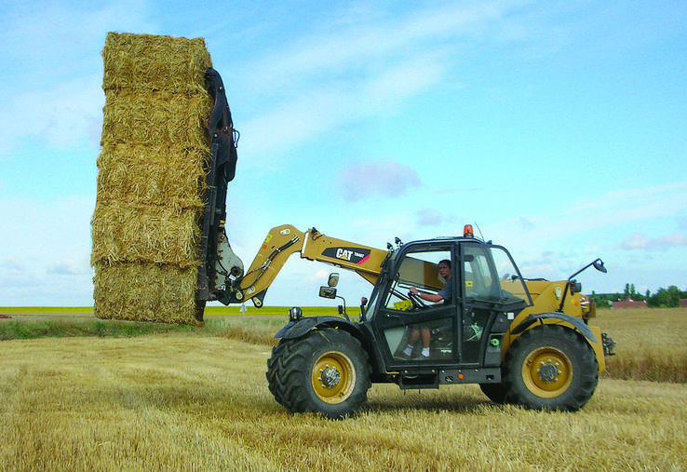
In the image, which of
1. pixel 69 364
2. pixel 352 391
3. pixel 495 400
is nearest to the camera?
pixel 352 391

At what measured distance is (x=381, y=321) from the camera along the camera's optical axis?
8.23 metres

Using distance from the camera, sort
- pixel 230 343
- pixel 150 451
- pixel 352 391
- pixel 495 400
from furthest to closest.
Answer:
pixel 230 343
pixel 495 400
pixel 352 391
pixel 150 451

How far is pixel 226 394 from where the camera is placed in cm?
1038

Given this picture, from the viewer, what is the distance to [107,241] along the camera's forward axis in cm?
866

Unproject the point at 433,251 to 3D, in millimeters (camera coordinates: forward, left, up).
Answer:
(8664, -1132, -199)

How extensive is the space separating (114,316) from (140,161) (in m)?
2.01

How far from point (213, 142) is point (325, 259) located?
210 cm

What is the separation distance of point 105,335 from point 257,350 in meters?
11.5

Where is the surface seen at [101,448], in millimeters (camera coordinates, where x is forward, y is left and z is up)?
(6109, 2147, -1886)

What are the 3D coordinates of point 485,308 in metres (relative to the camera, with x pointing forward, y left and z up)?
(8.42, -1.74, -0.89)

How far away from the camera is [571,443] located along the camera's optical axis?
6191 millimetres

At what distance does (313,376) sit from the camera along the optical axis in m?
7.87

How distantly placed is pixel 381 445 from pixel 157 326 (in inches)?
1115

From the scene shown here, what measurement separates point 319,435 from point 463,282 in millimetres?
2864

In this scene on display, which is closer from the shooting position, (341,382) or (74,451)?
(74,451)

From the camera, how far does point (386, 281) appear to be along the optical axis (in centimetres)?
841

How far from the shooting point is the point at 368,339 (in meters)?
8.24

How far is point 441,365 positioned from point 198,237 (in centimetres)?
341

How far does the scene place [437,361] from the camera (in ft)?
27.1

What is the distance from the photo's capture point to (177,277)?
8.60 metres

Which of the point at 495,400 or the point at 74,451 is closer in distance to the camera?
the point at 74,451

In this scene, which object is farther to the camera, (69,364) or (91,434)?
(69,364)
